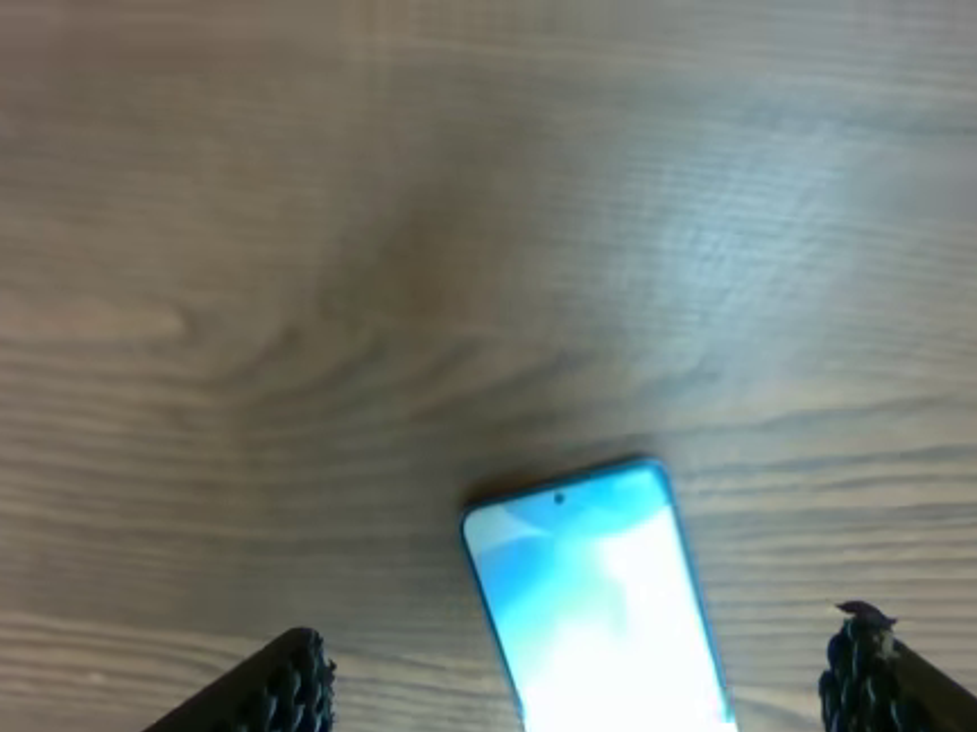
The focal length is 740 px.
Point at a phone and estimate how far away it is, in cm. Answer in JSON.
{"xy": [577, 543], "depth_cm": 26.1}
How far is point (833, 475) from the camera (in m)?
0.262
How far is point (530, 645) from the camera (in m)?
0.270
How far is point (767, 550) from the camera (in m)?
0.268
